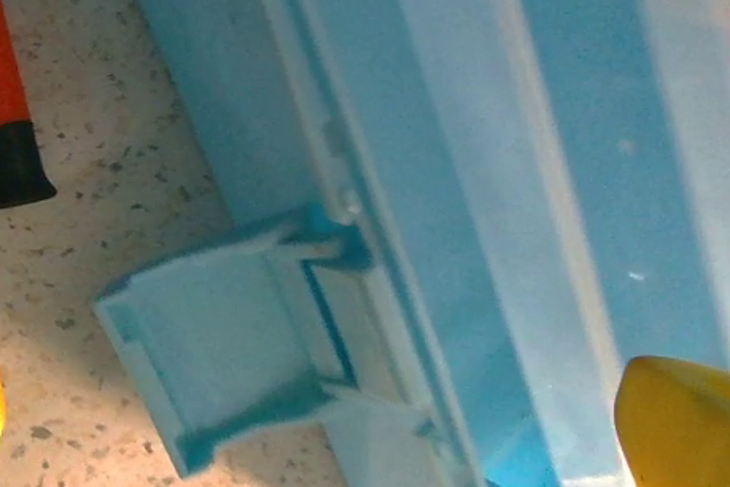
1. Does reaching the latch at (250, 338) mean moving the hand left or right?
left
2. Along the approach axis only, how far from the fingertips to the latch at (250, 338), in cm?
approx. 3.8 cm
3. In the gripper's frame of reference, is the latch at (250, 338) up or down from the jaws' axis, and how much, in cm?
down: 2.5 cm
